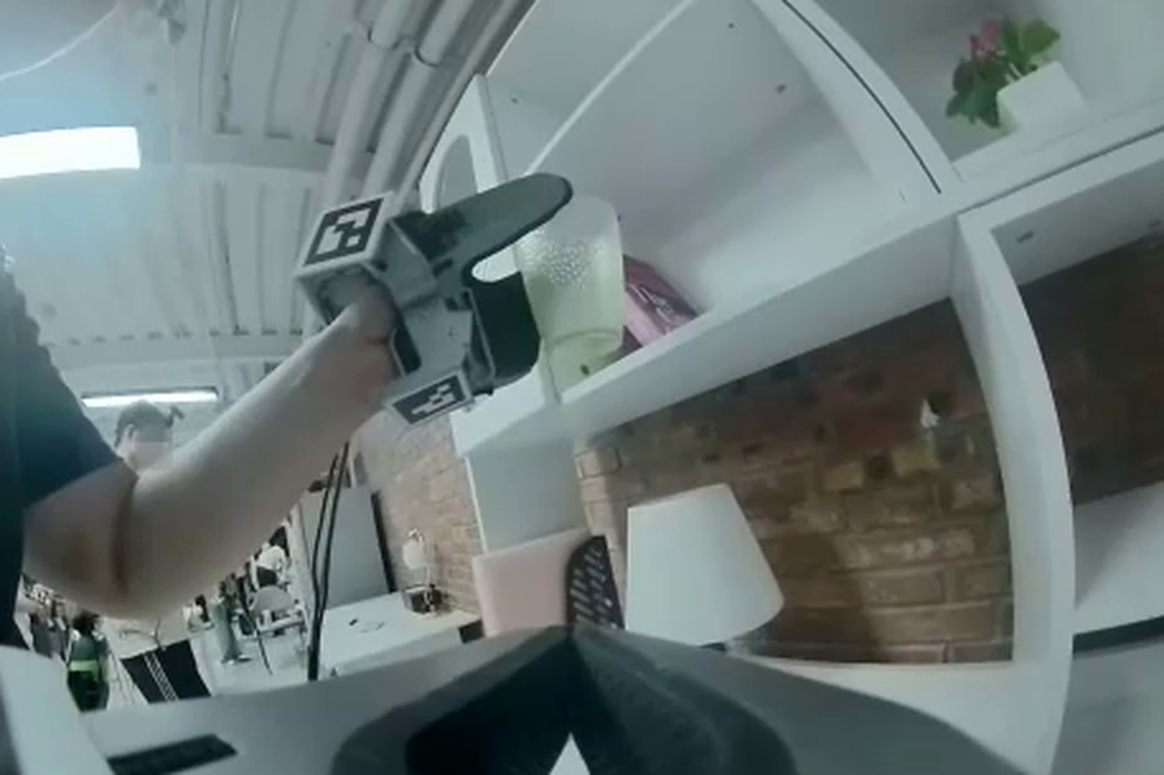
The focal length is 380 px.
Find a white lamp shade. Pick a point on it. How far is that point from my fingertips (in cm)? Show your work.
Where the fingertips would meet: pixel (550, 625), depth: about 10.7 cm
White lamp shade: pixel (702, 585), depth: about 41.4 cm
Forward = object depth - fingertip depth = 41.4 - 10.7 = 30.7 cm
Right of the fingertips: about 15.4 cm
Down from the fingertips: about 10.9 cm
Straight-line distance = sqrt(forward^2 + right^2 + down^2) = sqrt(30.7^2 + 15.4^2 + 10.9^2) = 36.0 cm
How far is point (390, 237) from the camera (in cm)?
20.8
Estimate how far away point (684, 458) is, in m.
0.68
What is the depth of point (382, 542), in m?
2.52
